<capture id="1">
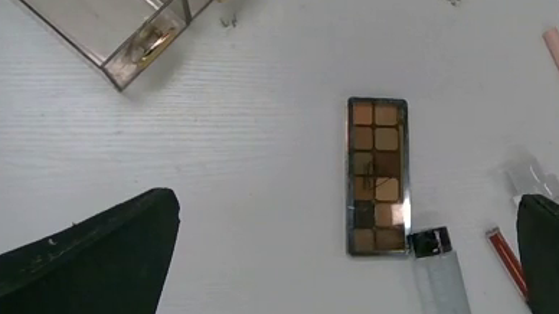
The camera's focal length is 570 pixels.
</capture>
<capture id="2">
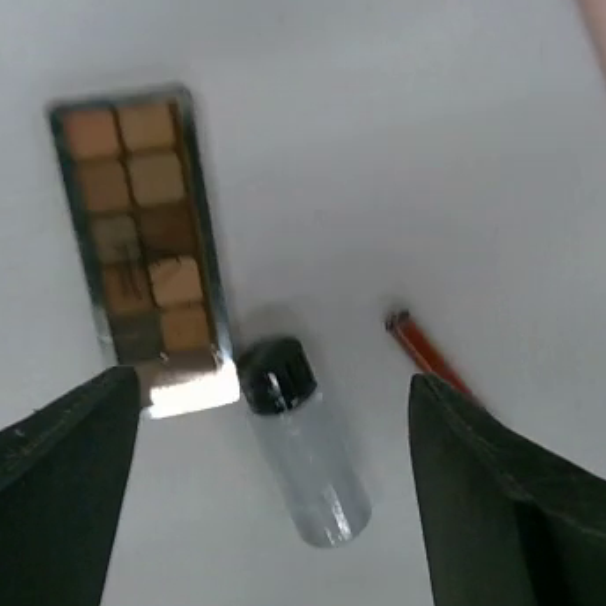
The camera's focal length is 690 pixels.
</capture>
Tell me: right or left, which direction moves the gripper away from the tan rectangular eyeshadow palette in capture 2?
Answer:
right
